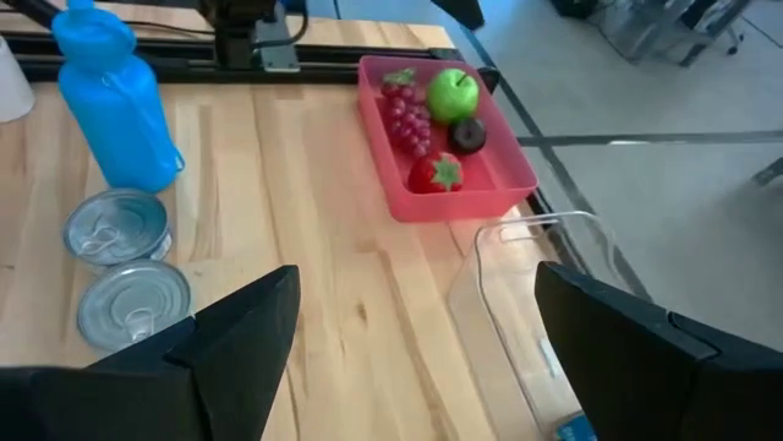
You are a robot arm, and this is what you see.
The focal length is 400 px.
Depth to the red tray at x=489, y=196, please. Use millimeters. I'd estimate 477 mm.
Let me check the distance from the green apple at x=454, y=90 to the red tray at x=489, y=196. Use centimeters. Roughly 18.6 cm in a straight line.
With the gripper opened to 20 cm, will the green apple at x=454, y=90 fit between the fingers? Yes
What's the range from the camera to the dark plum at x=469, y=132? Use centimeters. Roughly 56.5 cm from the viewpoint.
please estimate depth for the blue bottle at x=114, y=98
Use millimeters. About 332 mm from the camera.
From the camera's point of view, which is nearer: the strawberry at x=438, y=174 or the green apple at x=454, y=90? Should be the strawberry.
